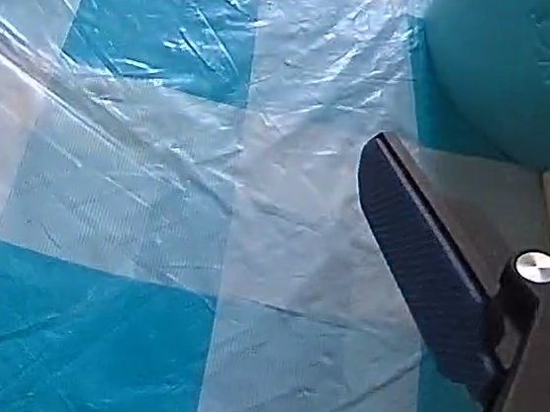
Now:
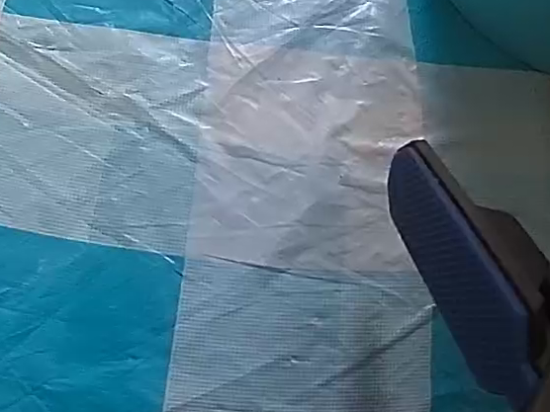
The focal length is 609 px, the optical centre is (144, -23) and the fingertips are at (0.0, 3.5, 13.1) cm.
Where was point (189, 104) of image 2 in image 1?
[226, 163]
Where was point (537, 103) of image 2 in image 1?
[517, 191]
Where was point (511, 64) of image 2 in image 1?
[500, 157]
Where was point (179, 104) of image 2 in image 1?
[218, 162]
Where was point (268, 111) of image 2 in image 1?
[293, 176]
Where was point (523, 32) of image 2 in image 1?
[511, 129]
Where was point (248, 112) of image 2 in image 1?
[276, 175]
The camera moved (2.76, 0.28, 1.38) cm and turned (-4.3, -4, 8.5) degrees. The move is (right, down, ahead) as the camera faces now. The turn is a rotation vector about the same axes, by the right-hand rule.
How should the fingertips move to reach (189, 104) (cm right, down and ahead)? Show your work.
Same point in image 1: (226, 163)
Lens distortion: small
With the camera's turn undone = (226, 163) rotated by (4.3, 4, -8.5) degrees = (291, 99)
Parallax in x = 291 - 189 = 102 px
Pixels from centre = 291 - 144 = 147 px
Depth = (focal length · move right - pixels from centre · move ahead) / parallax = (609 · 2.76 - 147 · 1.38) / 102 = (1680.84 - 202.86) / 102 = 1477.98 / 102 = 14.5 cm
Right of the camera = (x - centre x) · depth / focal length = (189 - 144) · 14.5 / 609 = 1.1 cm
Down from the camera = (y - centre y) · depth / focal length = (104 - (-23)) · 14.5 / 609 = 3.0 cm
Offset = (right, down, depth) - fingertips = (1.1, 3.0, 14.5) - (0.0, 3.5, 13.1) = (1.1, -0.5, 1.4) cm
If I closed now, would that point be between the fingertips? maybe
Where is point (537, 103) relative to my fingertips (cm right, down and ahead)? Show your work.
Same point in image 1: (517, 191)
Lens distortion: too large to triangulate
Depth by eye ≈ 13.6 cm
Right of the camera ≈ 10.5 cm
Down from the camera ≈ 3.4 cm
Offset = (right, down, depth) - fingertips = (10.5, 3.4, 13.6) - (0.0, 3.5, 13.1) = (10.5, -0.1, 0.5) cm
If I closed now, would that point be between the fingertips? no
